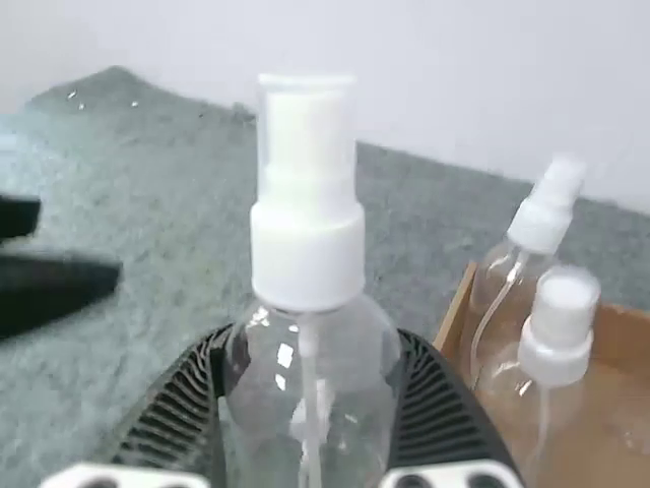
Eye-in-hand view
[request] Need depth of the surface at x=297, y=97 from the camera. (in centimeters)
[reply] 8.7cm
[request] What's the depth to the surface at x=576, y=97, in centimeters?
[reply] 45.8cm
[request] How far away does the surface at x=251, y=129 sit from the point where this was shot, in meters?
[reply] 0.611m
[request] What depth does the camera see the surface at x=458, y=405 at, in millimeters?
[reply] 92mm
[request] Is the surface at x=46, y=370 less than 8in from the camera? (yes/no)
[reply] no
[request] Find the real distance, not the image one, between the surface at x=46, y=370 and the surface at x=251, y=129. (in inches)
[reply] 15.0in
